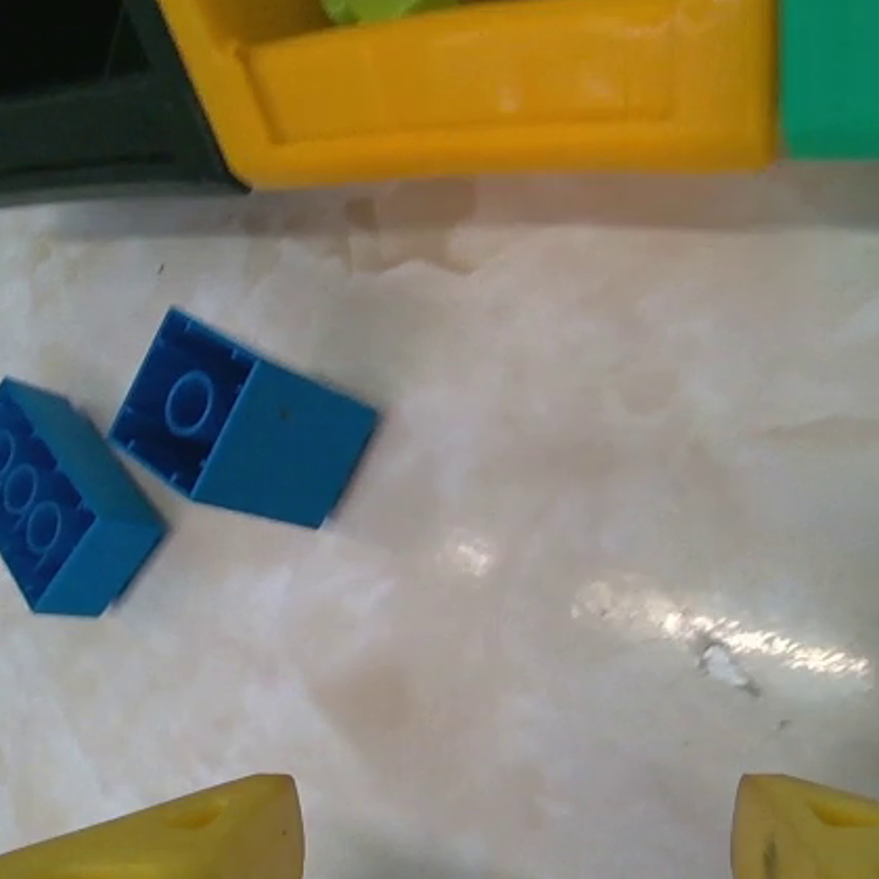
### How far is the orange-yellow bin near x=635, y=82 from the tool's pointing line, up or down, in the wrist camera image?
8 cm up.

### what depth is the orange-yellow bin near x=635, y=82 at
14 cm.

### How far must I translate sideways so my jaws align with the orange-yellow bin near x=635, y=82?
2 cm right.

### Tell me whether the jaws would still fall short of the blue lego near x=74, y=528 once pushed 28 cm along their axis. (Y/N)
N.

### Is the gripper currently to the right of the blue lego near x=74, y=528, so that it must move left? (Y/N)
Y.

